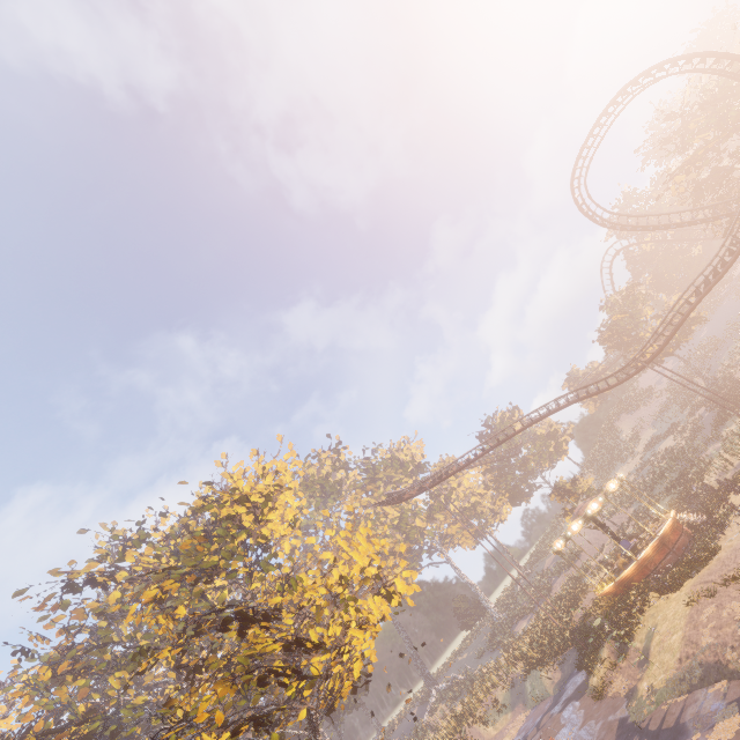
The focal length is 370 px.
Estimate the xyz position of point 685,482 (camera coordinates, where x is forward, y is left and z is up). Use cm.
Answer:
(3384, -2882, -1031)

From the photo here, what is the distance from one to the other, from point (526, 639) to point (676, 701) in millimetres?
22363

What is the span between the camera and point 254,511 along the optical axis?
19078mm

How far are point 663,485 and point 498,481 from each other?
2677 cm

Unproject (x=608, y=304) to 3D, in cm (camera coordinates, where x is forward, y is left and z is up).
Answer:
(4925, -3178, 870)

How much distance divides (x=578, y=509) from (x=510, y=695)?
15.8m

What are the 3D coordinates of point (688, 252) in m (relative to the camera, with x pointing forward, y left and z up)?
(76.12, -65.54, 24.15)

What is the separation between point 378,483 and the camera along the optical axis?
6288cm

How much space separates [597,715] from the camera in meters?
16.8

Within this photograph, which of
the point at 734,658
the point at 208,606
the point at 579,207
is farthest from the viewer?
the point at 579,207

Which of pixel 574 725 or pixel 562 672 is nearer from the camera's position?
pixel 574 725

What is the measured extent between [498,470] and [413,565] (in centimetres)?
2137

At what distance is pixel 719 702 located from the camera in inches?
423

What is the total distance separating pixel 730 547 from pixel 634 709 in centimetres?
858

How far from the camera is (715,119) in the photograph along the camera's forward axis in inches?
1248

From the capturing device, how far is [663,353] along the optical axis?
43.7m

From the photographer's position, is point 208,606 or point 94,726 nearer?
point 208,606

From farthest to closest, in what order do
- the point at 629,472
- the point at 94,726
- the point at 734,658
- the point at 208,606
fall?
the point at 629,472, the point at 94,726, the point at 208,606, the point at 734,658

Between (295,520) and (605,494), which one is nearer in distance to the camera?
(295,520)

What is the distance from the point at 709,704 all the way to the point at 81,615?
38152 mm

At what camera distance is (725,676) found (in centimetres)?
1127

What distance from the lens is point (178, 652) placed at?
17.5 m

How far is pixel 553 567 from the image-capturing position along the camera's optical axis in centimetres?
5294
